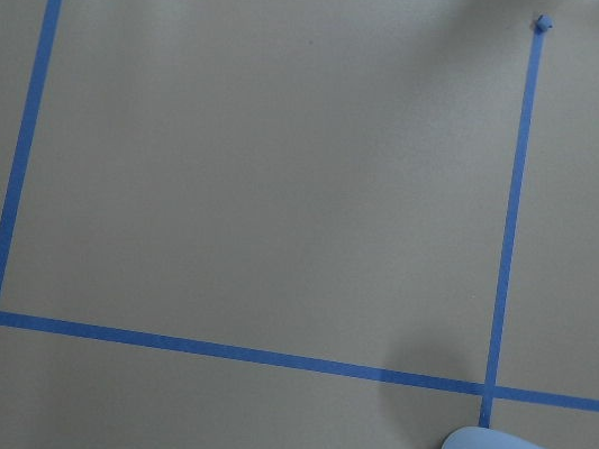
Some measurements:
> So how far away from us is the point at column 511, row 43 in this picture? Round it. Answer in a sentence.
From where the picture was taken, the point at column 511, row 43 is about 0.47 metres away.
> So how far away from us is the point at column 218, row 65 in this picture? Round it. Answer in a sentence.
From where the picture was taken, the point at column 218, row 65 is about 0.42 metres away.
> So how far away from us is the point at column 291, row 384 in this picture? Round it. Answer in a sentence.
From where the picture was taken, the point at column 291, row 384 is about 0.41 metres away.
